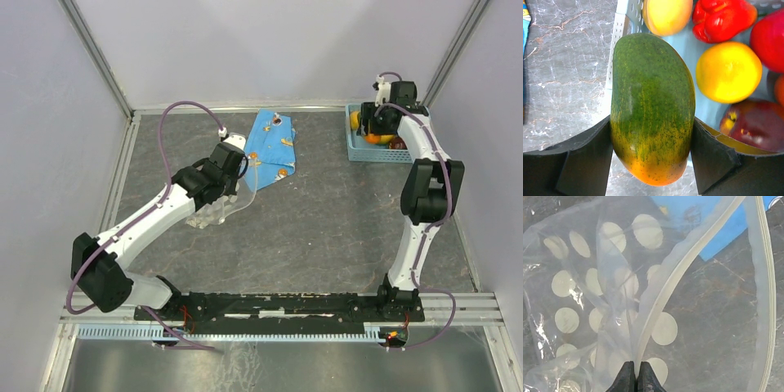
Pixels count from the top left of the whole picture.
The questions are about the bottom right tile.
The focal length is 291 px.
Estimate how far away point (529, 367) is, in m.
0.341
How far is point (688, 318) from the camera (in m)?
0.309
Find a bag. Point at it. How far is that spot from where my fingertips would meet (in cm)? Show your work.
Where the fingertips would meet: at (636, 367), depth ≈ 14.9 cm
Bag: at (585, 278), depth ≈ 32.6 cm
Ahead = object depth − fingertip depth = 32.6 − 14.9 = 17.7 cm
Right of the fingertips ≈ -6.1 cm
Down from the fingertips ≈ -7.7 cm
Total distance = √(ahead² + right² + down²) = √(17.7² + (-6.1)² + (-7.7)²) = 20.2 cm
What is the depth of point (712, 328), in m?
0.306
